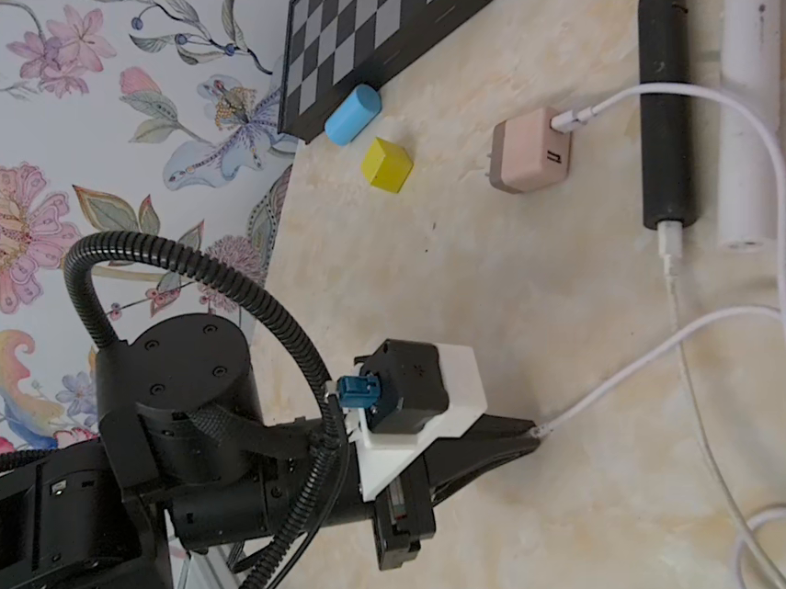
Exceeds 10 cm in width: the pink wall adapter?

No

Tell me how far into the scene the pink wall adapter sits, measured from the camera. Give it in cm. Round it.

38 cm from the camera.

